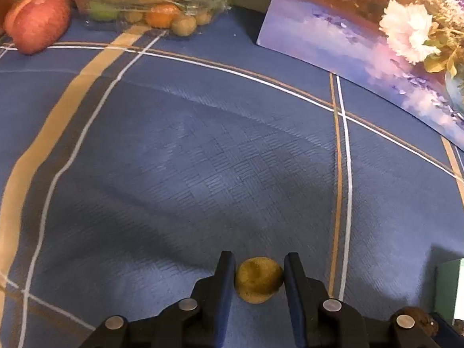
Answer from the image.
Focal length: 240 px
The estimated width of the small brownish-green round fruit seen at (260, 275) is 24 mm.
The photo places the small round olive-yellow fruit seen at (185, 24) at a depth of 194 mm.
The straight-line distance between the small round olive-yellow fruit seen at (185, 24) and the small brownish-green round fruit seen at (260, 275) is 236 mm.
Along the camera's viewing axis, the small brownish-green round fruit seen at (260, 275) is 110 mm out.
